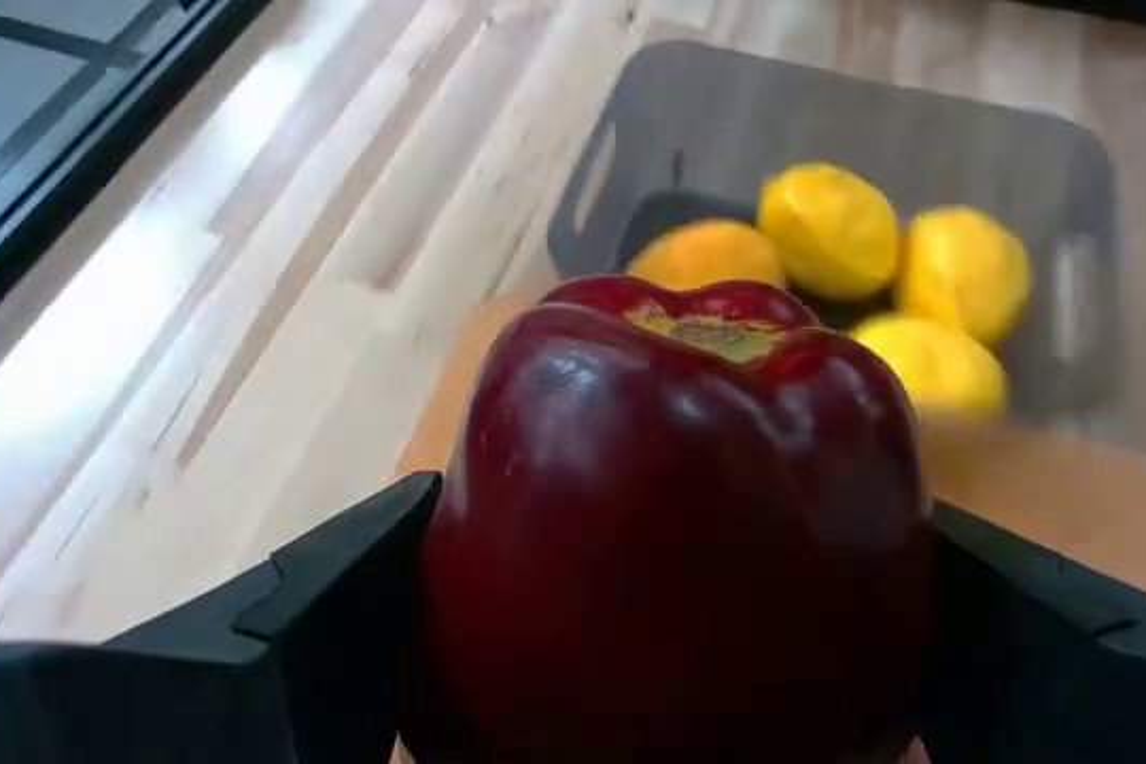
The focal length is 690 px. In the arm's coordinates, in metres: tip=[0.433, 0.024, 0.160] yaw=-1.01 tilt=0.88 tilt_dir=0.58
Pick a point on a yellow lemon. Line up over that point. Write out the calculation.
Yellow lemon: at (824, 215)
Spot straight below the gripper: (649, 508)
Error right in the picture ≈ 0.088 m
Error up in the picture ≈ 0.172 m
Picture right, in the arm's axes = (cos(yaw), sin(yaw)) = (cos(-1.01), sin(-1.01)) = (0.532, -0.847)
Picture up, in the arm's axes = (-sin(yaw), cos(yaw)) = (0.847, 0.532)
Move = error right × picture right + error up × picture up = 0.088 × (0.532, -0.847) + 0.172 × (0.847, 0.532) = (0.192, 0.017) m
Target = tip + move = (0.433, 0.024) + (0.192, 0.017) = (0.625, 0.041) m
Length of the move = √(0.192² + 0.017²) = 0.193 m
Lined up already (within 0.02 m)? 0.193 ≥ 0.02, so no
